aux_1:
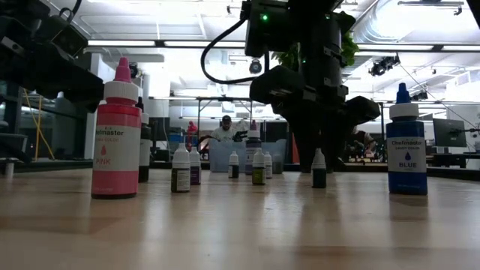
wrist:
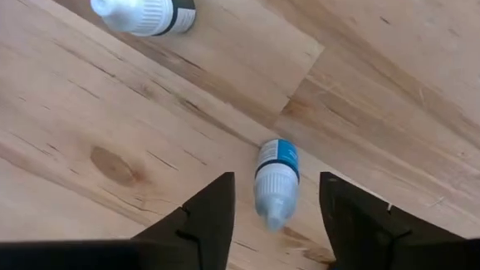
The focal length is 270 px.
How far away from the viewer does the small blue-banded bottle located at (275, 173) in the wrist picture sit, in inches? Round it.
4 in from the camera.

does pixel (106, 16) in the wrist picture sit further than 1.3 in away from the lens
yes

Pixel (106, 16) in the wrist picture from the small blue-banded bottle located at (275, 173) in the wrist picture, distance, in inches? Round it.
Roughly 3 in in a straight line.

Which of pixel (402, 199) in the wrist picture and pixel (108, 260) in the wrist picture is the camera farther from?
The more distant is pixel (402, 199) in the wrist picture.

